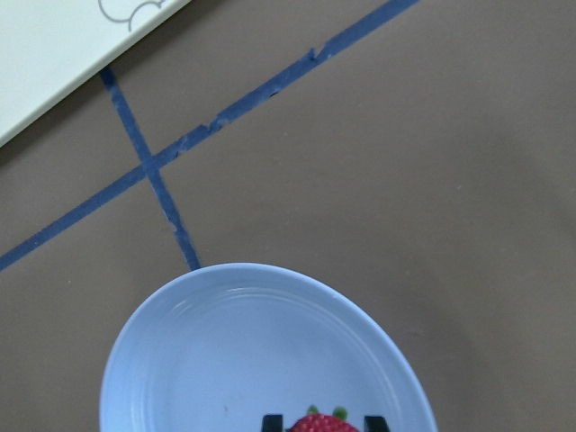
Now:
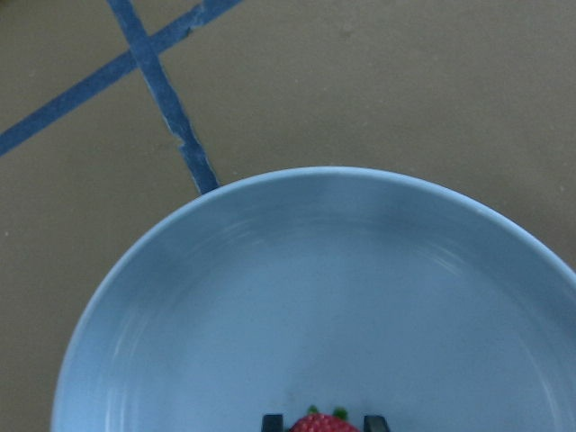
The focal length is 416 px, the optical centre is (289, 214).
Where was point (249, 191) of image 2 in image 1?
[208, 273]
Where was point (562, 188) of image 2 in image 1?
[406, 272]
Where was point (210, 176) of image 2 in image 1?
[192, 252]
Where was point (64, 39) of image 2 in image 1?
[99, 154]
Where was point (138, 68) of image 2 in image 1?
[146, 177]
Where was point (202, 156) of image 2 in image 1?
[187, 238]
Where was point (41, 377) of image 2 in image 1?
[94, 374]
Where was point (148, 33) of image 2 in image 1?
[152, 154]
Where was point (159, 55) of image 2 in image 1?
[159, 169]
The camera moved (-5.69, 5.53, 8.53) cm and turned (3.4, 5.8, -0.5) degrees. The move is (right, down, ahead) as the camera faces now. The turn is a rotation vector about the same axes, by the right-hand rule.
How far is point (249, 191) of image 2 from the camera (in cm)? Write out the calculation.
Match in image 1: (208, 273)
Lens distortion: small
Without the rotation = (208, 273) rotated by (-3.4, -5.8, 0.5) degrees = (162, 299)
Disparity in y = 299 - 191 = 108 px
Pixels from centre = 299 - 214 = 85 px
Depth = (focal length * move down - pixels from centre * move ahead) / disparity = (416 * 5.53 - 85 * 8.53) / 108 = (2300.48 - 725.05) / 108 = 1575.43 / 108 = 14.6 cm
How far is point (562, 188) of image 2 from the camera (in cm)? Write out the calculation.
Match in image 1: (406, 272)
Lens distortion: small
Without the rotation = (406, 272) rotated by (-3.4, -5.8, 0.5) degrees = (362, 297)
Disparity in x = 362 - 562 = -200 px
Pixels from centre = 362 - 289 = 73 px
Depth = (focal length * move right - pixels from centre * move ahead) / disparity = (416 * (-5.69) - 73 * 8.53) / (-200) = (-2367.04 - 622.69) / (-200) = -2989.73 / (-200) = 14.9 cm
